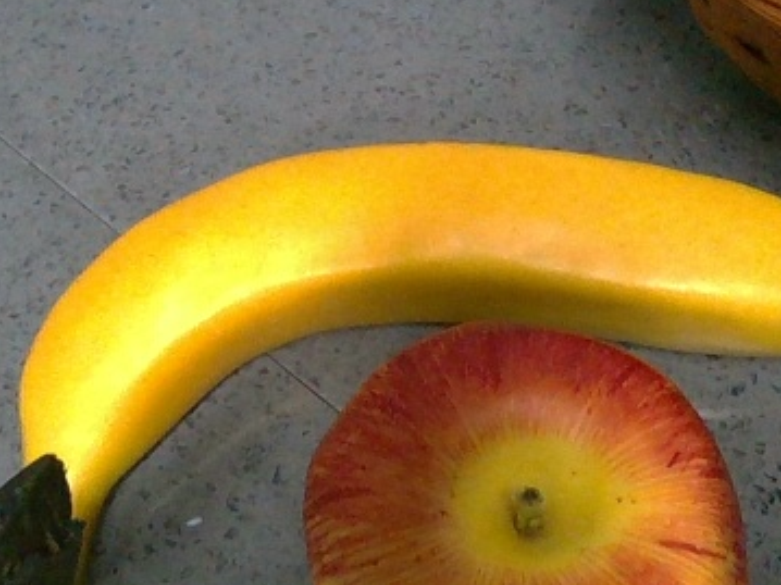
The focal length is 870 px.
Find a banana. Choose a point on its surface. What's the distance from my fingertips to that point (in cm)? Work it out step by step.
Where the fingertips would meet: at (413, 465), depth ≈ 10.2 cm
Banana: at (407, 231), depth ≈ 18.1 cm
Ahead = object depth − fingertip depth = 18.1 − 10.2 = 7.9 cm
Right of the fingertips ≈ 0.6 cm
Down from the fingertips ≈ -3.2 cm
Straight-line distance = √(ahead² + right² + down²) = √(7.9² + 0.6² + (-3.2)²) = 8.5 cm
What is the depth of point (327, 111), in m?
0.245
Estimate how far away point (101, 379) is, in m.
0.181
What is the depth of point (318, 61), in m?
0.255
